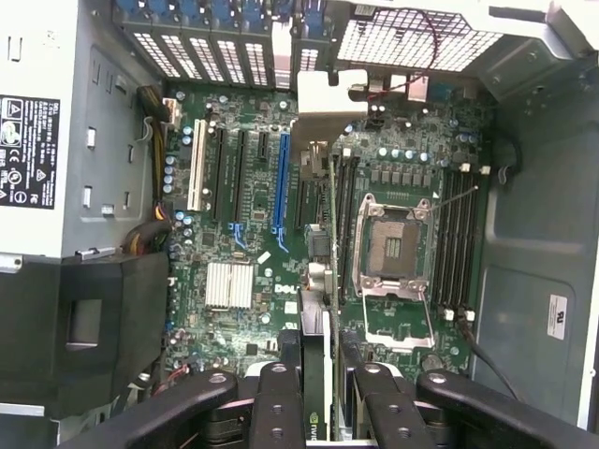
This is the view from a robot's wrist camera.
- the heatsink seen at x=229, y=281 width (real): 4.4cm.
- the motherboard seen at x=410, y=167 / the heatsink seen at x=229, y=281 distance: 20.9cm.
- depth at the motherboard: 36.4cm.
